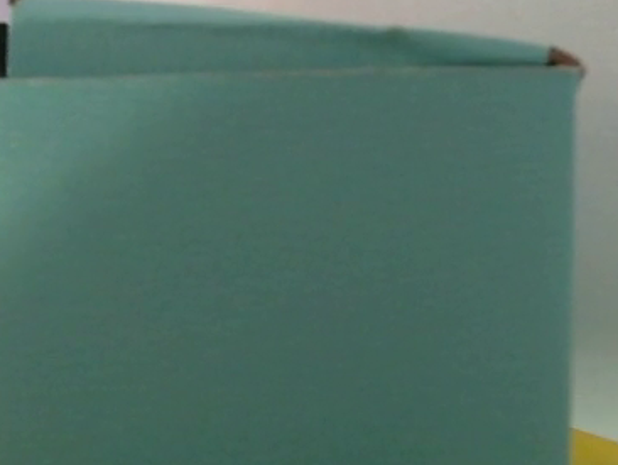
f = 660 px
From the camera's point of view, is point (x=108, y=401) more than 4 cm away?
yes
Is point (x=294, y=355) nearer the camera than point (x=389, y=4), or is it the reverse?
point (x=294, y=355)
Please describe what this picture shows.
The picture shows a close view of a teal cardboard box in front of a pale wall, with a small patch of yellow at the lower right.
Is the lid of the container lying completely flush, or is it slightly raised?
The lid is slightly raised.
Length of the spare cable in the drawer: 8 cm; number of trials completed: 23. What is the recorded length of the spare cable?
8 cm
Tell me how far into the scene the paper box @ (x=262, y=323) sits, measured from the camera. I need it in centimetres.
about 5.3 cm
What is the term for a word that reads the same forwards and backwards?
Such a word is called a palindrome.
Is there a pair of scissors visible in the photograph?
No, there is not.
